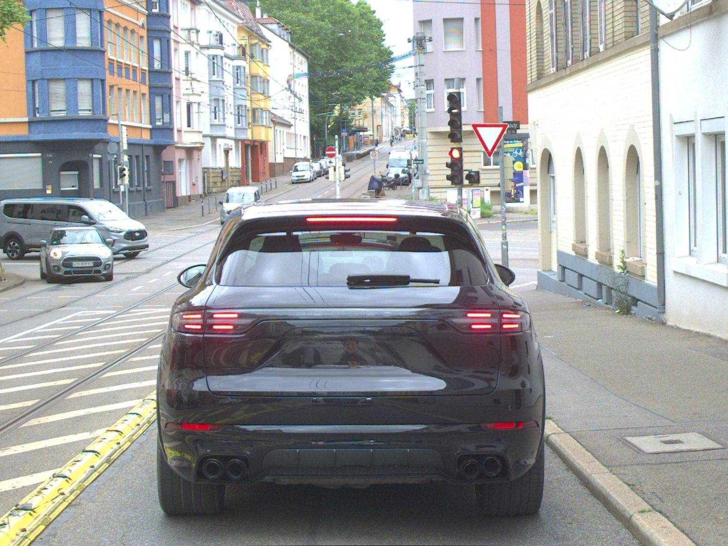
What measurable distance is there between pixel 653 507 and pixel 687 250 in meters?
12.4

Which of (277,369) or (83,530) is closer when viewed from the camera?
(277,369)

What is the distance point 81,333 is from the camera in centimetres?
2328

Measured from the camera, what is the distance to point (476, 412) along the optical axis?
7.29 metres

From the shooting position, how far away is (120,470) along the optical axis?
9823mm

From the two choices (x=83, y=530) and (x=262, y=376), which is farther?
(x=83, y=530)

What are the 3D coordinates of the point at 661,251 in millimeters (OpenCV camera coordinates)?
(4203, -298, 22010)

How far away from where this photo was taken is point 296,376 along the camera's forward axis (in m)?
7.32

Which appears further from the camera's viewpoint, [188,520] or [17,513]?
[17,513]

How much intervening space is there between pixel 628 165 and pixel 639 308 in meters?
2.47

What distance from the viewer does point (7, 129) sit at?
248 feet

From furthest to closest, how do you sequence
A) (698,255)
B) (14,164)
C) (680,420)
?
(14,164)
(698,255)
(680,420)

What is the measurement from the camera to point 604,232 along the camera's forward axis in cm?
2713

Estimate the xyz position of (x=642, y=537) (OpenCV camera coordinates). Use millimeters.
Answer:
(1372, 1294, 7694)

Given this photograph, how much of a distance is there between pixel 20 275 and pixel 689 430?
33099 millimetres

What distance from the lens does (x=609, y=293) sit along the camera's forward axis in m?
26.4

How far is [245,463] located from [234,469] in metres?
0.25

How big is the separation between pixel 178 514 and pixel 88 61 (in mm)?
68690

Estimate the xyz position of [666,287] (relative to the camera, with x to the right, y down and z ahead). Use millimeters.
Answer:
(4195, 197, 21618)

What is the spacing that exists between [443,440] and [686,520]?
54.8 inches

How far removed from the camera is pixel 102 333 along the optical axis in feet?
75.6

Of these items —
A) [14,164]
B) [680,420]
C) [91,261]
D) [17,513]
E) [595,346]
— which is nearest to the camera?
[17,513]

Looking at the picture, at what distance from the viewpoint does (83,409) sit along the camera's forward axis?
13.3m
